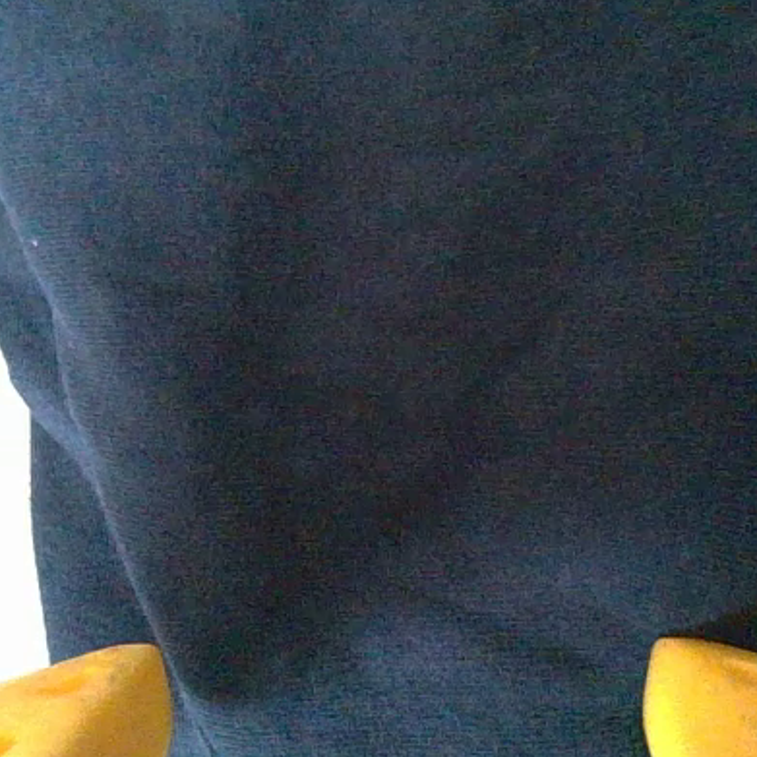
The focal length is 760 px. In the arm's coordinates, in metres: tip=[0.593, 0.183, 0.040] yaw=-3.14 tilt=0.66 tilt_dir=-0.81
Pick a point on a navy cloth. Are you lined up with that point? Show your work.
Navy cloth: pixel (496, 306)
Going straight down, the gripper lands at: (456, 644)
Gap right in the picture ≈ 0.007 m
Gap up in the picture ≈ 0.047 m
Picture right, in the arm's axes = (cos(yaw), sin(yaw)) = (cos(-3.14), sin(-3.14)) = (-1.000, -0.002)
Picture up, in the arm's axes = (-sin(yaw), cos(yaw)) = (0.002, -1.000)
Move = gap right * picture right + gap up * picture up = 0.007 * (-1.000, -0.002) + 0.047 * (0.002, -1.000) = (-0.007, -0.047) m
Target = tip + move = (0.593, 0.183) + (-0.007, -0.047) = (0.586, 0.136) m
Distance to move = sqrt((-0.007)^2 + (-0.047)^2) = 0.048 m
Lined up (within 0.02 m)? 0.048 >= 0.02, so no
